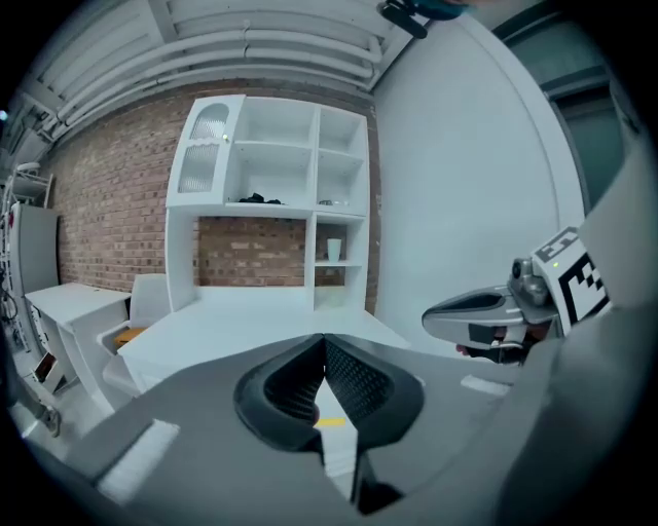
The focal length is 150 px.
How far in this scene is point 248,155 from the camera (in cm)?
70.2

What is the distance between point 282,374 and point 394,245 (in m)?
1.144

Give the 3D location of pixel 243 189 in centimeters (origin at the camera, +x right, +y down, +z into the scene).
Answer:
(-51.1, -43.5, 82.1)

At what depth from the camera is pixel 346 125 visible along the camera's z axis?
824 millimetres

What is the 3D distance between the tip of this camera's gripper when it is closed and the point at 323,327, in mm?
571

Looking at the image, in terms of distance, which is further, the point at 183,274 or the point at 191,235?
the point at 191,235

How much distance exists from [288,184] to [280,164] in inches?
5.16

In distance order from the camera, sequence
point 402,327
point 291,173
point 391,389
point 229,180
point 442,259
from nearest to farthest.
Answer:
point 391,389
point 229,180
point 442,259
point 291,173
point 402,327

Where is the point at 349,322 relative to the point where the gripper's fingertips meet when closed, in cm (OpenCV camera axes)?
(9.0, 22.8, 57.7)

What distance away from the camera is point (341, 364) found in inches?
3.33

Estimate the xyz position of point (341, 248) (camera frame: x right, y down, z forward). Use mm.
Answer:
(101, -97, 1118)

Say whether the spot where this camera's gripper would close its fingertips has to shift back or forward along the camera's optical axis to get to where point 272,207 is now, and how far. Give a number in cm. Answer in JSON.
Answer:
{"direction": "forward", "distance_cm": 55.4}

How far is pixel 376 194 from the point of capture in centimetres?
118.6

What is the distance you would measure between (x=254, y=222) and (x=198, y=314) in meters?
0.627

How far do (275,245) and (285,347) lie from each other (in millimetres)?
969

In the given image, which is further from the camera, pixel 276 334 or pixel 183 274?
pixel 183 274

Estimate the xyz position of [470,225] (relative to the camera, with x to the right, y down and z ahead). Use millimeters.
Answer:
(657, -166, 558)

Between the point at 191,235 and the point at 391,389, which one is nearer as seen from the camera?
the point at 391,389

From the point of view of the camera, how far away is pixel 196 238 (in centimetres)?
82.8

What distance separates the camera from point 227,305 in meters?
0.766

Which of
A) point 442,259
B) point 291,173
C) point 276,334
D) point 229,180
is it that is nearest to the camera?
point 276,334

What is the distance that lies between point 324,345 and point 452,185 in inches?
36.81

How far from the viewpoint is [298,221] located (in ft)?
3.329

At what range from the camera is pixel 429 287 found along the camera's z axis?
789 millimetres

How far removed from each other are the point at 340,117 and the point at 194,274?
4.507 feet

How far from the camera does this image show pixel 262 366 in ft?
0.208

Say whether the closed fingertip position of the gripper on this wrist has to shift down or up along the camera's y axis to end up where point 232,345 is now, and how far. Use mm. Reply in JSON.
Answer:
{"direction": "down", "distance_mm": 232}
